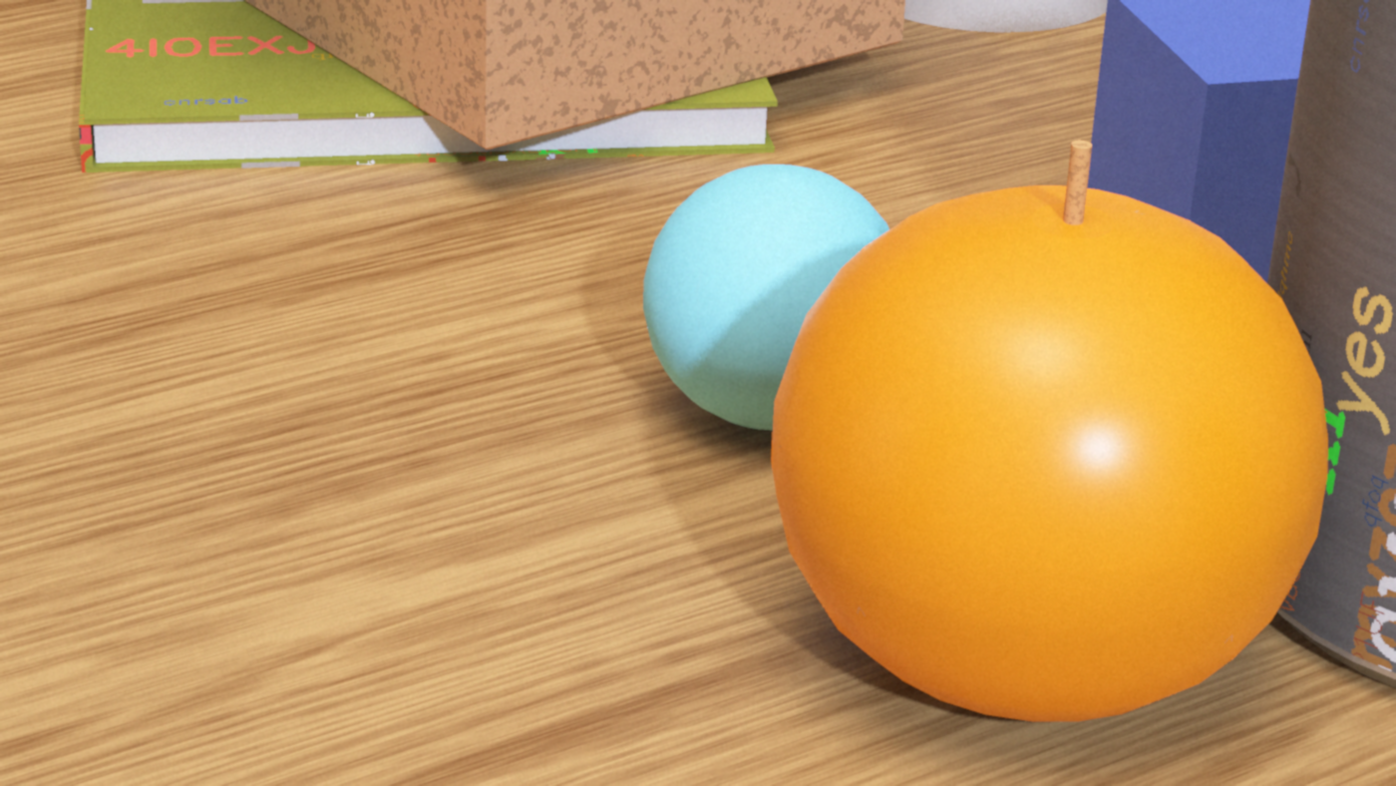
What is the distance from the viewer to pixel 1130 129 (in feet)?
1.58

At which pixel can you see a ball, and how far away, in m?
(748, 280), 0.409 m

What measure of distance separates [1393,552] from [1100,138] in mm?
146

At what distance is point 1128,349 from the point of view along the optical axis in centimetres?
33.3

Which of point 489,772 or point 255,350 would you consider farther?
point 255,350

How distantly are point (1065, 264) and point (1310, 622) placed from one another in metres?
0.07

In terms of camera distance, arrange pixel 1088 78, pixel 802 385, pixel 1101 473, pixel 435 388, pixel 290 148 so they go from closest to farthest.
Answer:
1. pixel 1101 473
2. pixel 802 385
3. pixel 435 388
4. pixel 290 148
5. pixel 1088 78

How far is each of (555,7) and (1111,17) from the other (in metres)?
0.10

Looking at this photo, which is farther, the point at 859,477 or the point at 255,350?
the point at 255,350

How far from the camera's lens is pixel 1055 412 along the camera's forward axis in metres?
0.33

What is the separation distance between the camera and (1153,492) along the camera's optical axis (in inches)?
13.03

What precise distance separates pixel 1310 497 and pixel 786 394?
66mm

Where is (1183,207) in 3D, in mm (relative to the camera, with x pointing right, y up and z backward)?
(79, 30, -464)

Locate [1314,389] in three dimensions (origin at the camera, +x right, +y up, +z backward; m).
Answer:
(0.076, 0.000, -0.352)

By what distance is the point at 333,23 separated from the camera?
526 mm

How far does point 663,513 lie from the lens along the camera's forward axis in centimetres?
41.1

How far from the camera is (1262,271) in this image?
47.0cm

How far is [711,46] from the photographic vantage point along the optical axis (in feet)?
1.70
